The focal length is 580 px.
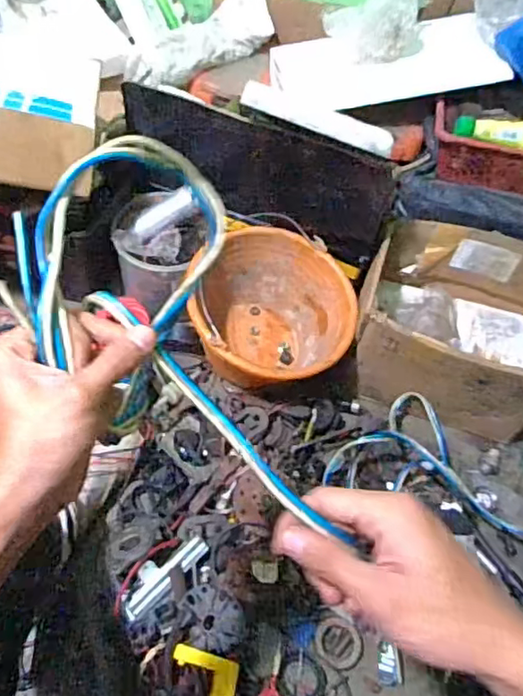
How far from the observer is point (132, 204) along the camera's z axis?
2.894 ft

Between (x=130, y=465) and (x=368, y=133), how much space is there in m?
0.546

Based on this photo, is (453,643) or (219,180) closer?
(453,643)

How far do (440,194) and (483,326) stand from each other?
0.223 m

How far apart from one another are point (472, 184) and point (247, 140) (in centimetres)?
35.3

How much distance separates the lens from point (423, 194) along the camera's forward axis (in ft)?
3.084

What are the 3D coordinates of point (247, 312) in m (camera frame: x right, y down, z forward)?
(-0.032, -0.066, 1.019)

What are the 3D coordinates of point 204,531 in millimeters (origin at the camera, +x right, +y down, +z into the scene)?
(-83, 245, 797)

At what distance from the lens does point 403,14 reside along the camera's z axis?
83.1 centimetres

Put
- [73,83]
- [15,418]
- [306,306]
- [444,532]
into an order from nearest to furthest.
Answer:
1. [15,418]
2. [444,532]
3. [73,83]
4. [306,306]

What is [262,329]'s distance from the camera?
1.014 metres

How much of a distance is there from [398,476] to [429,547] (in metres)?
0.580

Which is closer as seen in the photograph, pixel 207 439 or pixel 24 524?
pixel 24 524

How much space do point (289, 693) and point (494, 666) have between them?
496 millimetres

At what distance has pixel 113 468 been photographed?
2.613 feet

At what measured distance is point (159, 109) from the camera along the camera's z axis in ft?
2.676

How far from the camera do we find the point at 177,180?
0.899 m

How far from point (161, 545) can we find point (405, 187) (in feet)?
2.127

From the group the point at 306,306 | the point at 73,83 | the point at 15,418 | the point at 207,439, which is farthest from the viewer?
the point at 306,306

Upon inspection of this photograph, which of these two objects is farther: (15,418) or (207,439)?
(207,439)

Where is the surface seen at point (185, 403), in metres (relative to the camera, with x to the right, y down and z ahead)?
(-0.125, 0.084, 0.907)

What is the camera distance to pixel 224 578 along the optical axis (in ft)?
2.490

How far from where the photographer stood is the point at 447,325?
99.6 cm
